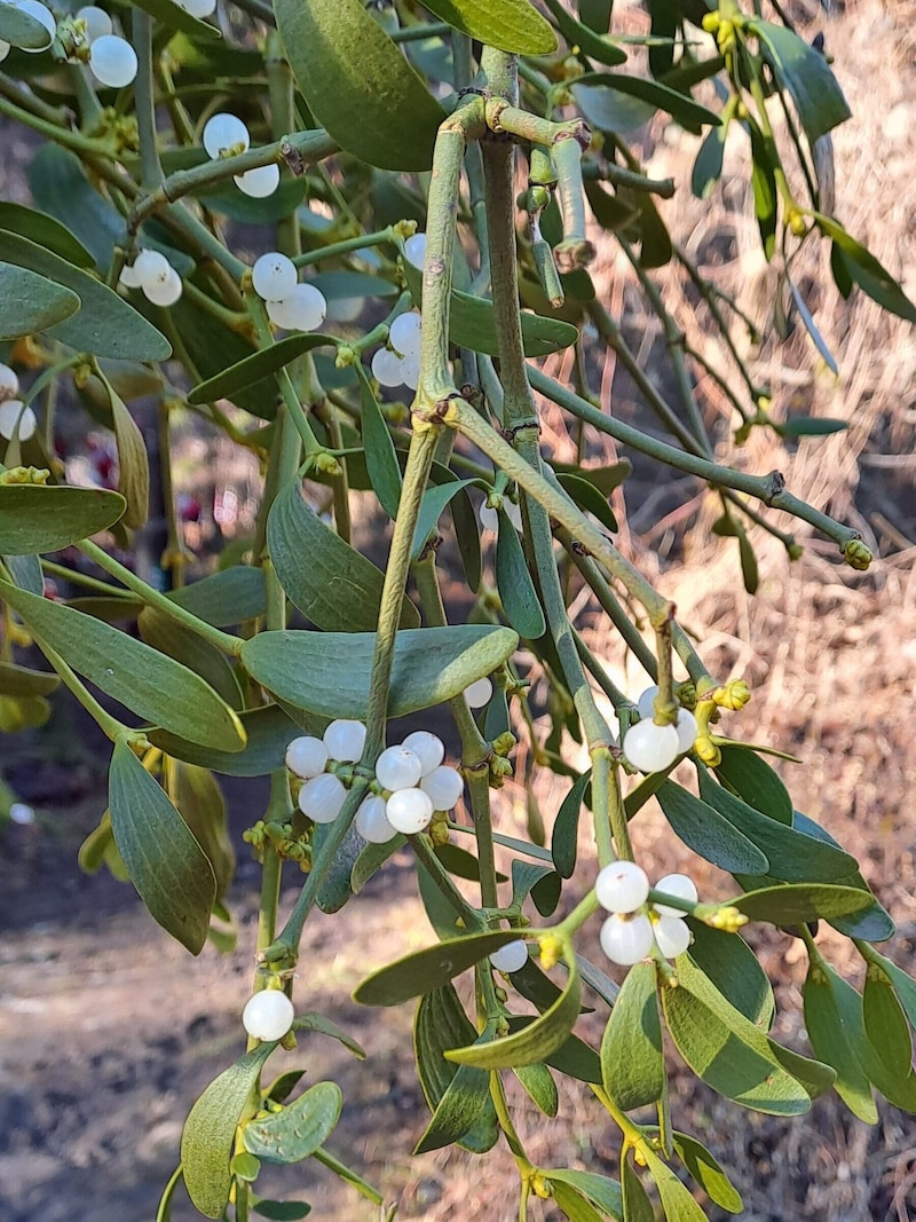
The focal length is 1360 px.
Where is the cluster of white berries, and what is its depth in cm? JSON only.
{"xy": [394, 780], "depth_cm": 23.6}
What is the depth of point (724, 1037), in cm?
22.0
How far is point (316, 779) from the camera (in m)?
0.259
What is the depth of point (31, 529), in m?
0.237
